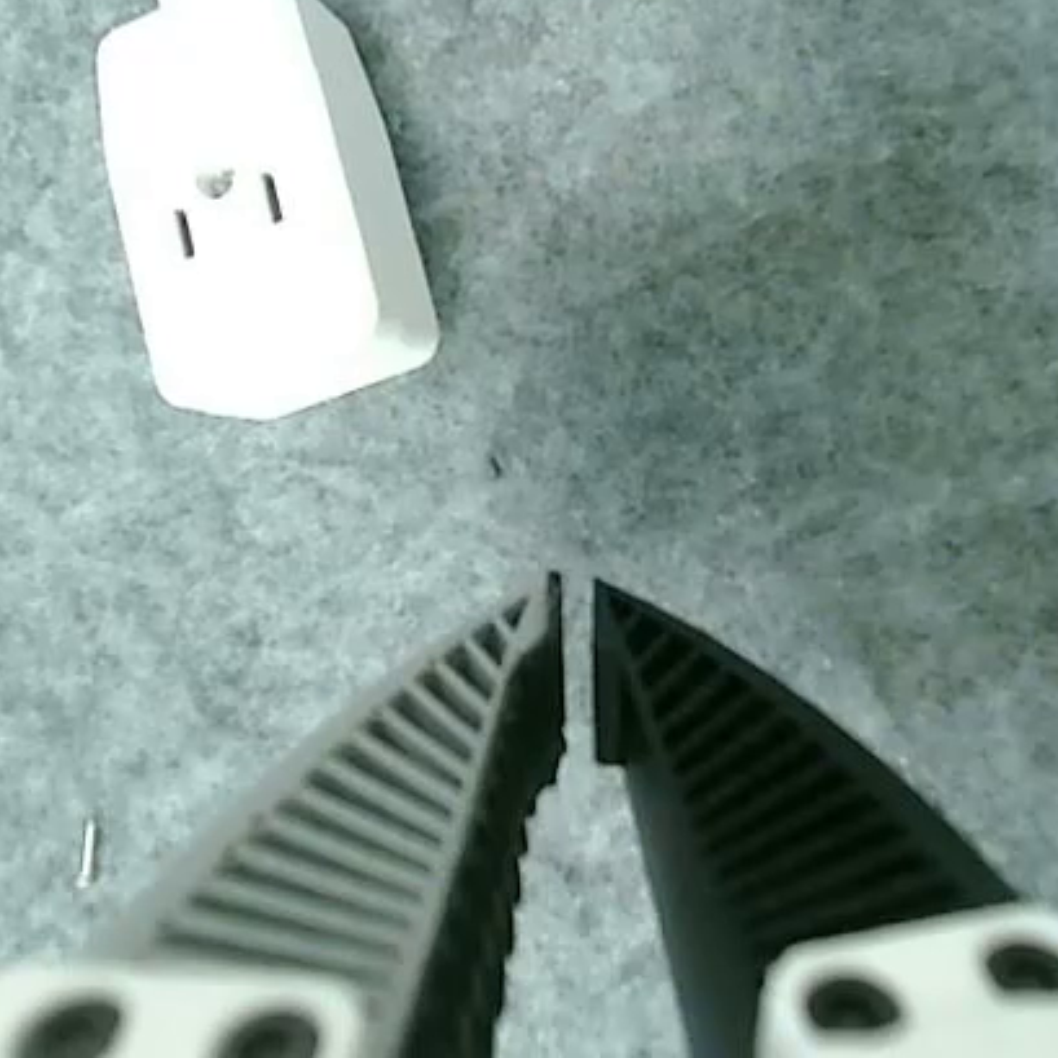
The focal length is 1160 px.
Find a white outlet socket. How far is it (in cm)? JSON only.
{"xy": [257, 205], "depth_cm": 13.3}
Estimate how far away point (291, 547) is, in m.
0.16
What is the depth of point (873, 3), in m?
0.14
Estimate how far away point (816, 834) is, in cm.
9.0
